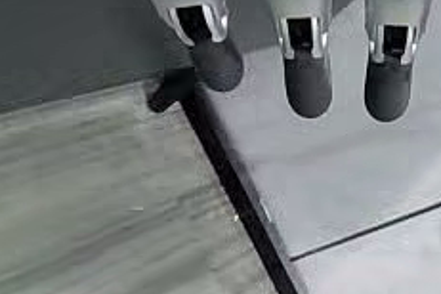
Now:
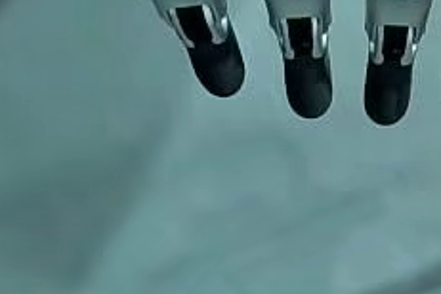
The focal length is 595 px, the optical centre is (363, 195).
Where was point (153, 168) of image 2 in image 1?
out of view
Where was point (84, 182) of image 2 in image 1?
out of view
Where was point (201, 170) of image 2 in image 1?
out of view
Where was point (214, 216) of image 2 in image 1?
out of view
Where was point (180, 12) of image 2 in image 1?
on the gripper
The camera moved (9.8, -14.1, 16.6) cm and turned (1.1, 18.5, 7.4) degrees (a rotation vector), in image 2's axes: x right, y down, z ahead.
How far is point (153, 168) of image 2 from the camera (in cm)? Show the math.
Same point in image 1: out of view, so can't triangulate
Estimated depth ≈ 32.5 cm
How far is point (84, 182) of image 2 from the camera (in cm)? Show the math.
Same point in image 1: out of view, so can't triangulate
Estimated depth ≈ 34.5 cm
